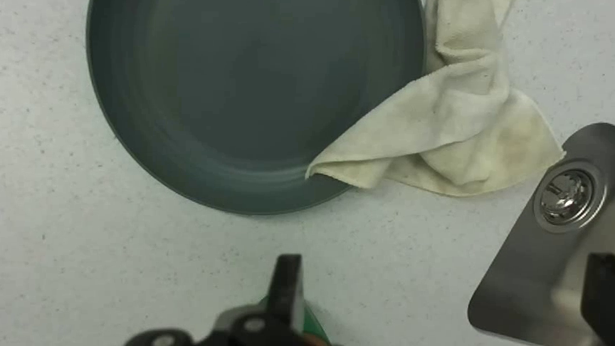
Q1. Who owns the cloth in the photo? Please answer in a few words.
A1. The photo cannot show that.

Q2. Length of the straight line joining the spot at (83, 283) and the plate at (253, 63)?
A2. It's about 24.9 centimetres.

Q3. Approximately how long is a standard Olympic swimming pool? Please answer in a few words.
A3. Approximately 50 metres.

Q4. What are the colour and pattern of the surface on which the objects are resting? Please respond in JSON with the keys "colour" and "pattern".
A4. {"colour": "white", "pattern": "speckled"}

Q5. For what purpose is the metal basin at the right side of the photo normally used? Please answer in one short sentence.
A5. A sink is normally used for washing items and draining away water.

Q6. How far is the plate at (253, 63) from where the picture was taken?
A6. 42.6 centimetres.

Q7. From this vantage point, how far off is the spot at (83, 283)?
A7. The camera is 47.6 centimetres from the spot at (83, 283).

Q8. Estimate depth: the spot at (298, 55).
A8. About 42.9 centimetres.

